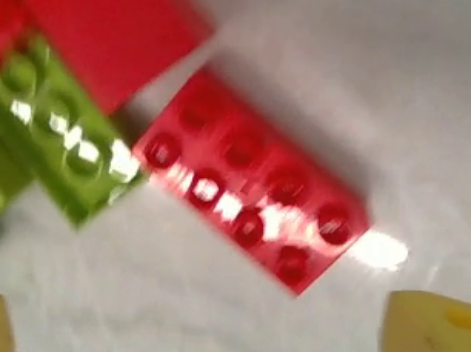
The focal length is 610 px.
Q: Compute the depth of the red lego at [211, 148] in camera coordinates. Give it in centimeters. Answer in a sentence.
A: It's 16.6 centimeters away.
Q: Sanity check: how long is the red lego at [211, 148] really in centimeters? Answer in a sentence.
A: It comes to about 6.2 centimeters.
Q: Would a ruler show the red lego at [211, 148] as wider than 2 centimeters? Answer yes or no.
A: yes
